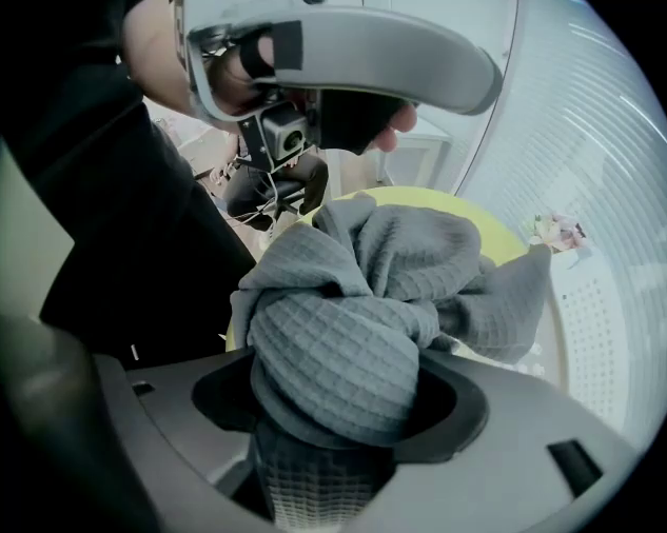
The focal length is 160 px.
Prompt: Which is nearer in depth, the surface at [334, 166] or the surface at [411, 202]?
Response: The surface at [411, 202].

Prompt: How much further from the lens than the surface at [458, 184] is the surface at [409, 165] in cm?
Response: 45.2 cm.

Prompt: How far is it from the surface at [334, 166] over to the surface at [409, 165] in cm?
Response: 74.0 cm.

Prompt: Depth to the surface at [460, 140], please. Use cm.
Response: 47.3 cm.

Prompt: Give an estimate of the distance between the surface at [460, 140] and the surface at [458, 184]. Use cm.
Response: 20.4 cm.

